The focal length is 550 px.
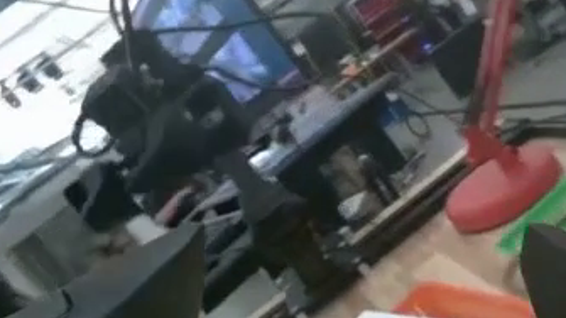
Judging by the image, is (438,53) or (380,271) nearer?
(380,271)

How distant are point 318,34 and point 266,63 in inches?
132.33

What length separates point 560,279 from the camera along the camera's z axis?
0.299 ft

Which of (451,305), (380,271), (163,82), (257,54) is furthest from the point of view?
(257,54)

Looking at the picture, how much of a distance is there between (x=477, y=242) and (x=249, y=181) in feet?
1.057

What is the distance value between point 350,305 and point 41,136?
4063 millimetres

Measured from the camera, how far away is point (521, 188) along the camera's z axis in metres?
0.603

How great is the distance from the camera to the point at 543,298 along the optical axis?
9.6 cm

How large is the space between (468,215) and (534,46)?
400.3 centimetres

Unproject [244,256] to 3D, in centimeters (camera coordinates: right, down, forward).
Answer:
(-7.9, 20.2, 115.4)

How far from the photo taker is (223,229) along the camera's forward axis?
1296 mm

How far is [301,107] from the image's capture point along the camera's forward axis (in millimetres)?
1400

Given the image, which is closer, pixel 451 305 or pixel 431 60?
pixel 451 305

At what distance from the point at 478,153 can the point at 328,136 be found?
2.137 feet

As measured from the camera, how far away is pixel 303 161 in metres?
1.274

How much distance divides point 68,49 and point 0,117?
2.417ft

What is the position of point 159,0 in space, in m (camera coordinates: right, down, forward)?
(-0.308, -0.397, 1.390)

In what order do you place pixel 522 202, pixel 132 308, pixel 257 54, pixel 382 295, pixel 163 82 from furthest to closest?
pixel 257 54 → pixel 382 295 → pixel 522 202 → pixel 163 82 → pixel 132 308

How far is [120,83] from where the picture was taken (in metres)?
0.486

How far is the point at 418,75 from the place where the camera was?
4.390m

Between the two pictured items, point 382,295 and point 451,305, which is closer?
point 451,305

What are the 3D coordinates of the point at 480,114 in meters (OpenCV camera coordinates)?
(0.240, -0.054, 0.651)

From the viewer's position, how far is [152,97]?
491mm
